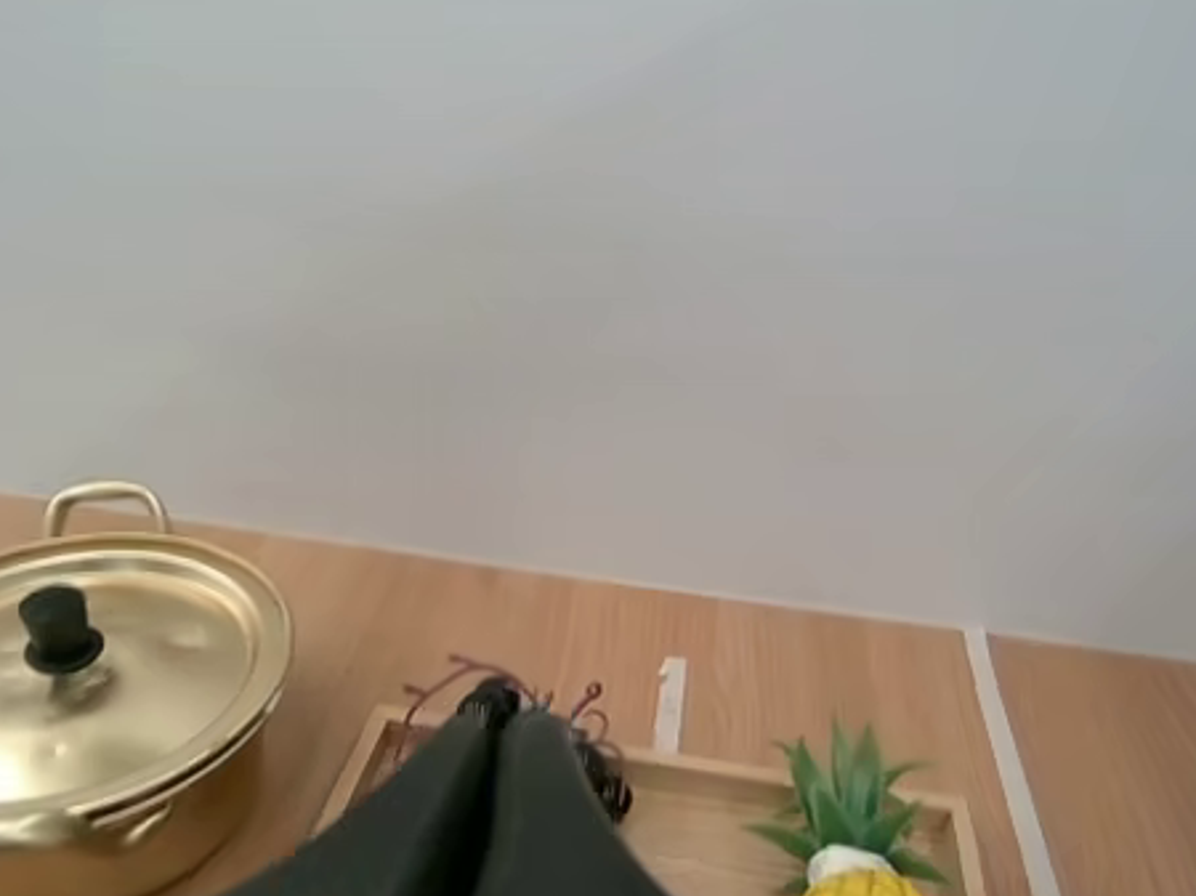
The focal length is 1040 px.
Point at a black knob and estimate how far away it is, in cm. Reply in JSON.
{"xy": [67, 644], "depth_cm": 38.7}
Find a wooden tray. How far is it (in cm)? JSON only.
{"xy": [695, 804], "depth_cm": 44.5}
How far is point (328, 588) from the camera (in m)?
0.570
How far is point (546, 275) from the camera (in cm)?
50.3
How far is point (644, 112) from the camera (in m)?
0.457
